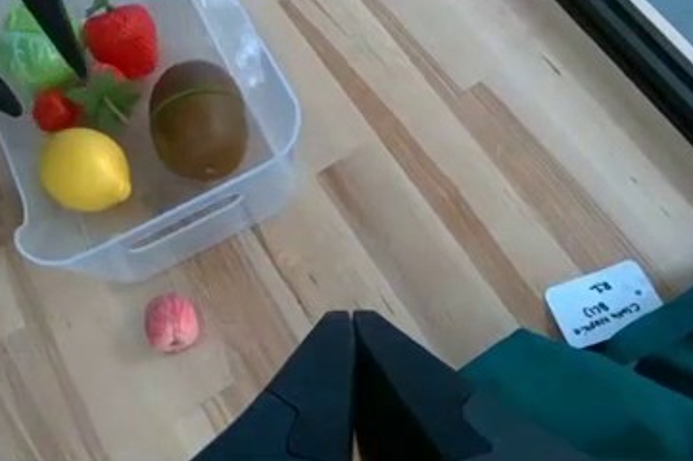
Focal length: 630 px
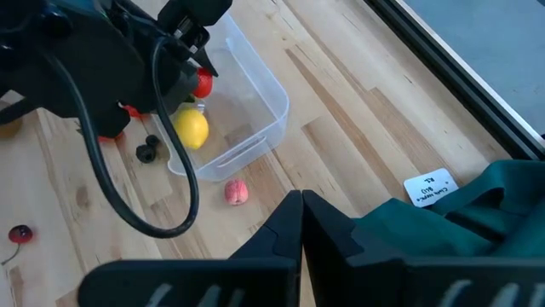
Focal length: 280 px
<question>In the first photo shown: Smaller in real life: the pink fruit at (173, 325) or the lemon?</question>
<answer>The pink fruit</answer>
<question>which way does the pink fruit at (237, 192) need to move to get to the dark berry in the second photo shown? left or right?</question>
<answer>Left</answer>
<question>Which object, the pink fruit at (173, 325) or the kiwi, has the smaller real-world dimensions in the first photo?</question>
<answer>The pink fruit</answer>
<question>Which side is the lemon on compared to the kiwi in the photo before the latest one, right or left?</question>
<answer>Left</answer>
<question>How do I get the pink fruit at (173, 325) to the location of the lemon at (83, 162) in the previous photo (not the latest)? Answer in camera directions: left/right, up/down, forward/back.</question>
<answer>Left: 2.0 inches / up: 3.4 inches / forward: 0.3 inches</answer>
